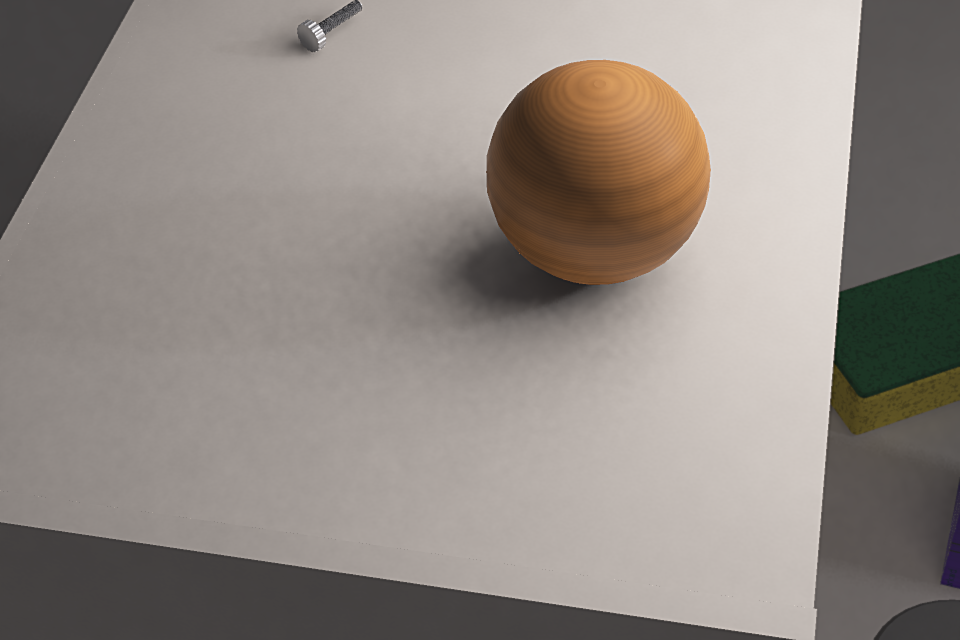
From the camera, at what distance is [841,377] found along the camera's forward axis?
2.806ft

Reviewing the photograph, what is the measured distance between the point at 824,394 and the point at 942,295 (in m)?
0.584

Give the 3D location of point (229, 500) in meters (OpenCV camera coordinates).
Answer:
(-0.044, 0.032, 0.309)

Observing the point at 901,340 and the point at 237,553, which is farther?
the point at 901,340

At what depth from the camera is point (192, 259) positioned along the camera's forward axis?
352mm

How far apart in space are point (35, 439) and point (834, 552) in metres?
0.559

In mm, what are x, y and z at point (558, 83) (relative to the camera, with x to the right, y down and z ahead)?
(14, -44, 322)

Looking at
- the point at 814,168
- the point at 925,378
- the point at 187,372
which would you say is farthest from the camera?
the point at 925,378

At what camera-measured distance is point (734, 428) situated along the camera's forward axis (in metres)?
0.318

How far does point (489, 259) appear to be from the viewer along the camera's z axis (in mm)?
350

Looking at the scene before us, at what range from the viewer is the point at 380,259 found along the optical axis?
0.351 metres

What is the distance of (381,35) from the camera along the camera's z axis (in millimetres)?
402

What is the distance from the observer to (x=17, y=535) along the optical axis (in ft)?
1.013

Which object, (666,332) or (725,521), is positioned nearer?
(725,521)

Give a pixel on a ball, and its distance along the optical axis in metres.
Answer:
(598,172), 0.314 metres

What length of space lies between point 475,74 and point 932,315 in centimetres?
53.4

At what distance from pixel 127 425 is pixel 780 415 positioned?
0.393 ft

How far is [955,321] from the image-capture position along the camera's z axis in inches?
34.20
